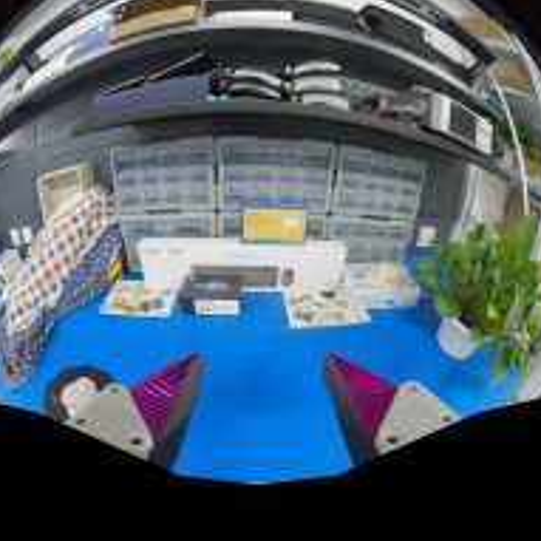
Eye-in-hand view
> Estimate the distance that separates point (x=420, y=225) and point (x=324, y=171).
a) 1546 millimetres
b) 2621 millimetres
c) 538 millimetres
d) 912 millimetres
c
> How much farther than point (x=89, y=131) is point (x=420, y=225) from the camera?
a) 486 millimetres
b) 942 millimetres
c) 1826 millimetres
d) 3540 millimetres
a
> Please tell me the depth of point (x=171, y=216) as seen from the camera.
a) 1297 millimetres
b) 1897 millimetres
c) 606 millimetres
d) 887 millimetres
c
> Determine whether point (x=137, y=219) is located at a distance greater than 1000 millimetres from the camera.
a) No
b) Yes
a
